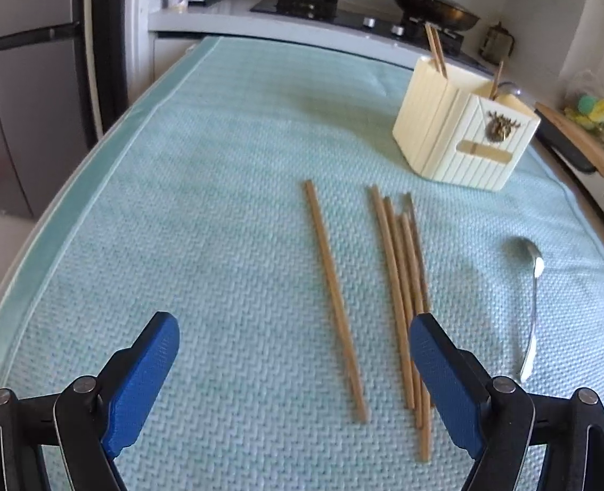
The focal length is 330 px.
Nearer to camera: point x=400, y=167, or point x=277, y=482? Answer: point x=277, y=482
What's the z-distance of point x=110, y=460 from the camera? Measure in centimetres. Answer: 5
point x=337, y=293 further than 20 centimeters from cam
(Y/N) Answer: Y.
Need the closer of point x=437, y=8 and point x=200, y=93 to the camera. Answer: point x=200, y=93
